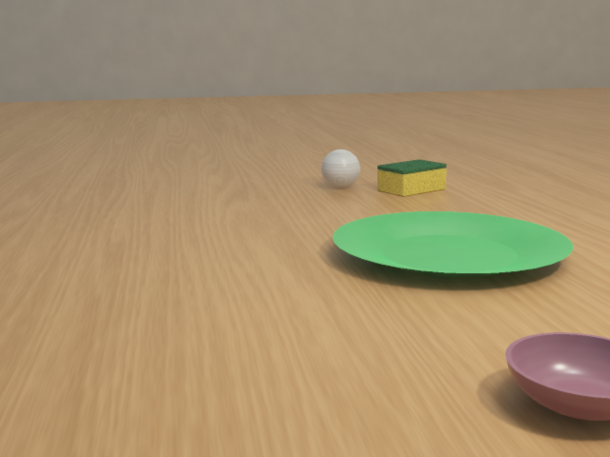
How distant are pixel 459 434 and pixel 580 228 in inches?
19.86

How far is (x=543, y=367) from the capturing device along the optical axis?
18.29 inches

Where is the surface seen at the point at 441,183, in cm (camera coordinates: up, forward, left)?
(6.5, 104.9, -19.5)

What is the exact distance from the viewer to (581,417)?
407 millimetres

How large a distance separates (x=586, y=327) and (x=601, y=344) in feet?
0.291

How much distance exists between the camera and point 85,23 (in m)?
2.709

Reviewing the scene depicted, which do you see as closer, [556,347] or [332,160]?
[556,347]

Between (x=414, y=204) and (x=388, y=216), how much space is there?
0.151 metres

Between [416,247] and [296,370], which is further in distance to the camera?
[416,247]

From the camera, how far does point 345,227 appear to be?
2.550ft

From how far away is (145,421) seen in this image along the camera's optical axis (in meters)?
0.419

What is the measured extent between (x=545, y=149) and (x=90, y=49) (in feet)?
6.241

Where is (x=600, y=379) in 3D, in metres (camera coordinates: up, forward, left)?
(-0.093, 0.457, -0.183)

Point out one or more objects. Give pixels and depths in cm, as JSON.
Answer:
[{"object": "bowl", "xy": [587, 374], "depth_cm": 46.2}, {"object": "sponge", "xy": [412, 177], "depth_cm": 101.0}, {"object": "plate", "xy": [453, 243], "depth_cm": 76.6}, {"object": "ball", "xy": [340, 168], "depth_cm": 103.9}]

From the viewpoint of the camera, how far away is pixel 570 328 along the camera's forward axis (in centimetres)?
55.0

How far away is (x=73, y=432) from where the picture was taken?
40.7cm

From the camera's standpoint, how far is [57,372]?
1.577 ft

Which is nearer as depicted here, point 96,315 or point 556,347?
point 556,347
